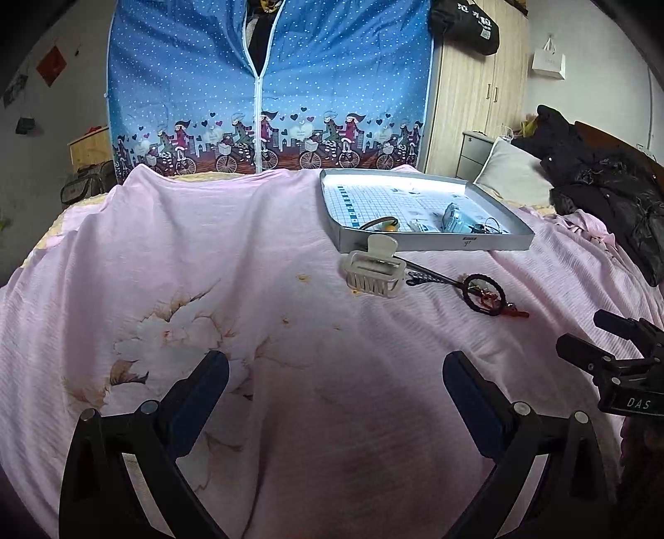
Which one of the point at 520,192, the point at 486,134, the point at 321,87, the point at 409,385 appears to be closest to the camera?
the point at 409,385

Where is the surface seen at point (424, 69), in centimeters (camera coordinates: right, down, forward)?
(42.0, -97.3, 81.7)

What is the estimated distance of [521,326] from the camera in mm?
219

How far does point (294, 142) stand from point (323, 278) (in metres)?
0.90

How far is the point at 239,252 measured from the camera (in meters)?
0.27

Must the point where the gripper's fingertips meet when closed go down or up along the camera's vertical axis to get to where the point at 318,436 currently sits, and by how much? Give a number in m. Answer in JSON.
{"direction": "down", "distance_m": 0.046}

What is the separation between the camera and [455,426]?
0.12 metres

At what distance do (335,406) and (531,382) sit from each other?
0.17m

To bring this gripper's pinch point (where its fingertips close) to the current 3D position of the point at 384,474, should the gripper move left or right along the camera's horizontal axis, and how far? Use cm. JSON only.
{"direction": "right", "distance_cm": 2.6}

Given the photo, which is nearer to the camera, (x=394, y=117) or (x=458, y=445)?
(x=458, y=445)

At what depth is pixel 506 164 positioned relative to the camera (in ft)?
2.38

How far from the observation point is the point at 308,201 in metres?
0.40

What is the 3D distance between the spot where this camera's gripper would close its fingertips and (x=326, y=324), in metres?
0.07

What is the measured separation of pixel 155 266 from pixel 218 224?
0.12m

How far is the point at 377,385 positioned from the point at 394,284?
13.5cm

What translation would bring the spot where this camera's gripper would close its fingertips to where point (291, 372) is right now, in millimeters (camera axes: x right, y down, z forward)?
(-24, 20, 11)

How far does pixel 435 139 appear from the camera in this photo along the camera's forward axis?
1.10 m

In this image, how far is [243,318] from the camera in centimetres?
19.9

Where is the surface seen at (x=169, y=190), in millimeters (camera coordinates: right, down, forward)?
(-320, -175, 401)

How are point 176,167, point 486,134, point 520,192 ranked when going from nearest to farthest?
point 520,192 → point 176,167 → point 486,134

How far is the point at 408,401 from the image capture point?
13.7 cm

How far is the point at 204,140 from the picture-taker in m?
0.85

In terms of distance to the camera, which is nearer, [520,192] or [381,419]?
[381,419]

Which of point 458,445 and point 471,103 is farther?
point 471,103

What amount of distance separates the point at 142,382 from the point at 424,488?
0.573ft

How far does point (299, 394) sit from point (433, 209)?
16.07 inches

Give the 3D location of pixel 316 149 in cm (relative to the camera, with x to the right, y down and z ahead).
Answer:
(-7.2, -55.5, 98.1)
